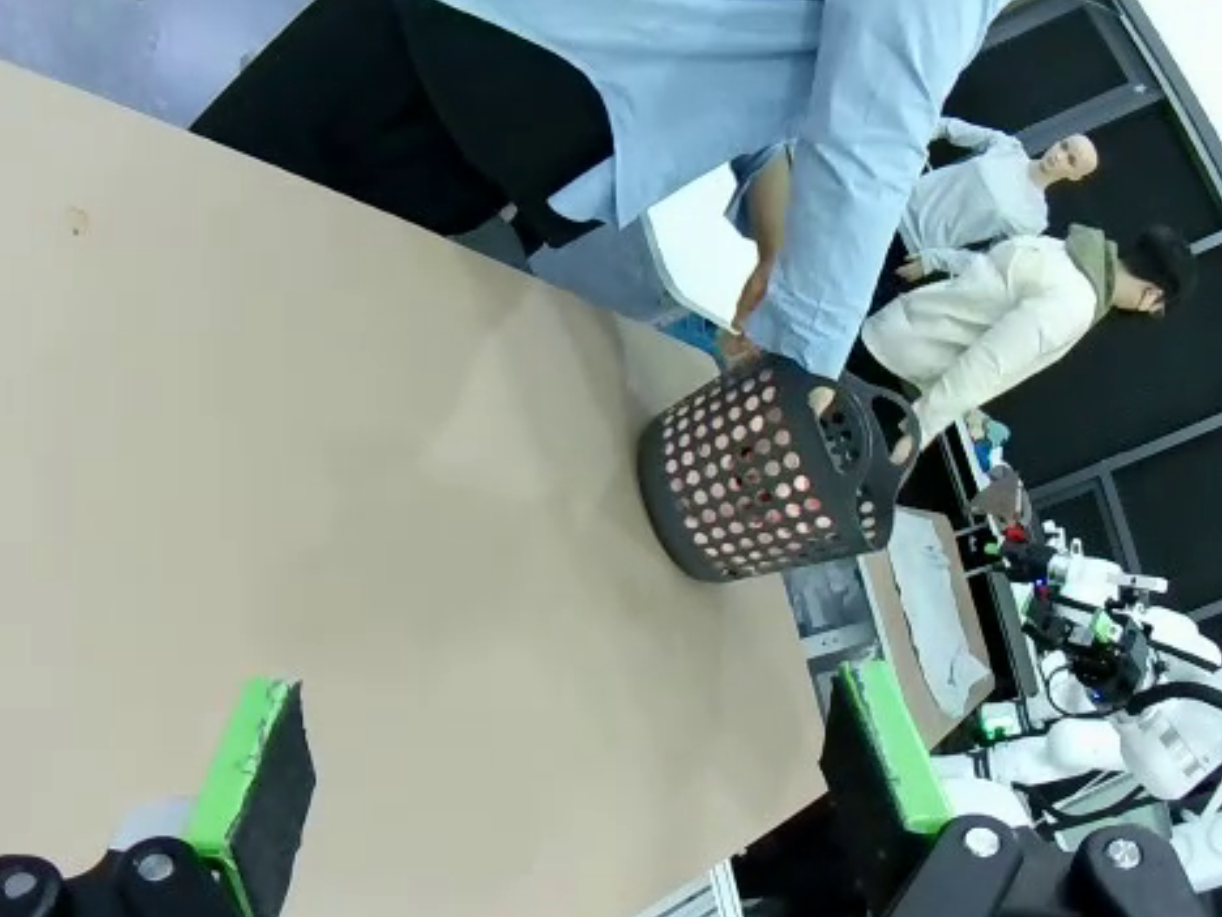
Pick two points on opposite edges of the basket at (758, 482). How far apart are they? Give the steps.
True span: about 20.5 cm
Edge pixels: (759, 358), (801, 565)
Span in pixels = sqrt((801 - 759)^2 + (565 - 358)^2) = 211 px
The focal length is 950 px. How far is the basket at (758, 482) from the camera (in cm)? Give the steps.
Depth = focal length * true span / span in pixels = 950 * 20.5 / 211 = 92.3 cm
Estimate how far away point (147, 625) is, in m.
0.447
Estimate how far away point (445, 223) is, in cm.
84.6
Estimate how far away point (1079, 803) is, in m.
1.912
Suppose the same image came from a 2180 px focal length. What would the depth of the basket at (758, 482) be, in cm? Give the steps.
Depth = focal length * true span / span in pixels = 2180 * 20.5 / 211 = 211.8 cm
